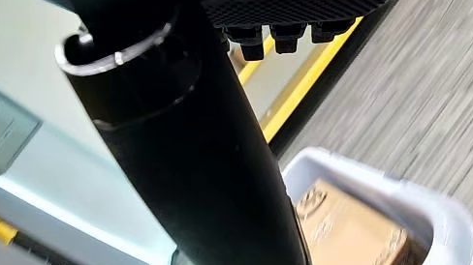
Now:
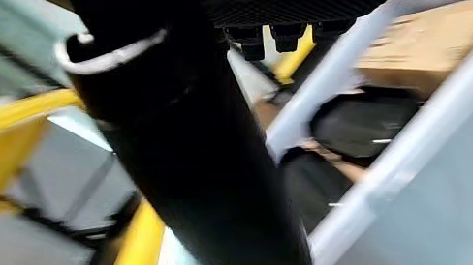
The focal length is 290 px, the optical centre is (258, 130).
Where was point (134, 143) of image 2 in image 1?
on the gripper
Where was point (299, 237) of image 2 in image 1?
on the gripper
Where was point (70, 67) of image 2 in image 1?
on the gripper
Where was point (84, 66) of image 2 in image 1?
on the gripper
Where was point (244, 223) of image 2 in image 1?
on the gripper
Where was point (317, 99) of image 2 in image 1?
hidden
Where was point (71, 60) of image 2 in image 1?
on the gripper
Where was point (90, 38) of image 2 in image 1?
on the gripper
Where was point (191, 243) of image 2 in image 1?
on the gripper
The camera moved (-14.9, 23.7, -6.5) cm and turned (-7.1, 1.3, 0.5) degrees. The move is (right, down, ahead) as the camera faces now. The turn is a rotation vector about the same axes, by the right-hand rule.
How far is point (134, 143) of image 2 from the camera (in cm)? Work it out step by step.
Same point in image 1: it moves with the camera, so can't triangulate
Depth ≈ 5.4 cm
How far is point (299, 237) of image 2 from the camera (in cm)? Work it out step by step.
Same point in image 1: it moves with the camera, so can't triangulate
Depth ≈ 8.8 cm
